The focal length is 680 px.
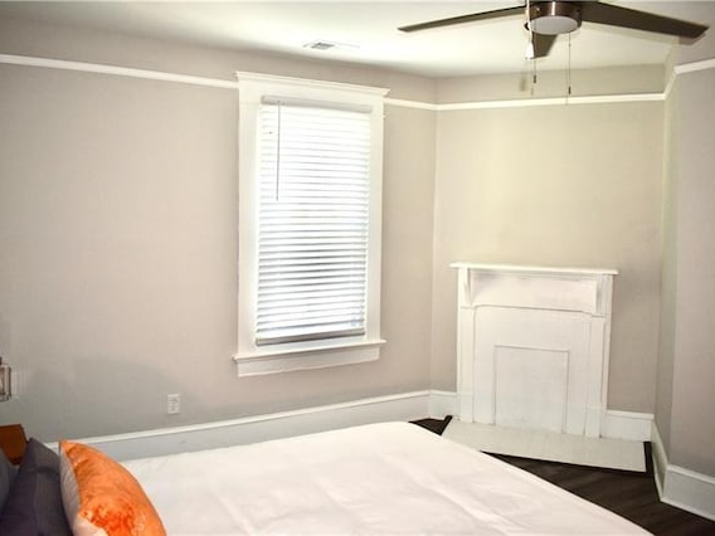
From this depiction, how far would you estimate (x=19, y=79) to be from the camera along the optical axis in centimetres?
369

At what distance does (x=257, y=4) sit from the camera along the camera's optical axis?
3.44 meters

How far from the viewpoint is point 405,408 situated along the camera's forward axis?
521 cm

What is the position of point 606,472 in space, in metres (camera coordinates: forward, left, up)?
(4.24, -1.54, -1.26)

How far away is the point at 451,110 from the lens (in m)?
5.15

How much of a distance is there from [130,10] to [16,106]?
828 mm

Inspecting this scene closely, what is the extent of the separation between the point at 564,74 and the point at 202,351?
3149 millimetres

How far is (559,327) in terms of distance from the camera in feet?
16.0

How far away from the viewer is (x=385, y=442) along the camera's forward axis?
300 cm

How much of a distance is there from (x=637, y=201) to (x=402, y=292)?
5.78 feet

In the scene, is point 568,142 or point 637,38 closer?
point 637,38

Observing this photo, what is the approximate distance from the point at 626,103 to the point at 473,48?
4.03 feet

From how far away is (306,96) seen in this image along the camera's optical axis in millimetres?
4575

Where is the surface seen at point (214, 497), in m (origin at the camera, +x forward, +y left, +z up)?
(2.40, 0.50, -0.81)

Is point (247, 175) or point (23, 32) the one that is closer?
point (23, 32)

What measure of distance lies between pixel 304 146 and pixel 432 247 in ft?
4.36

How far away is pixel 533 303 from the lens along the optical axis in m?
4.89

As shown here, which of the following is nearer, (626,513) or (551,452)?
(626,513)

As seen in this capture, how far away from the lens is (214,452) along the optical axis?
2865 mm

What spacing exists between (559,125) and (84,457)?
3.95 m

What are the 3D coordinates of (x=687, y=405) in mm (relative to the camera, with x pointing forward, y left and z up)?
(3753, -1803, -752)
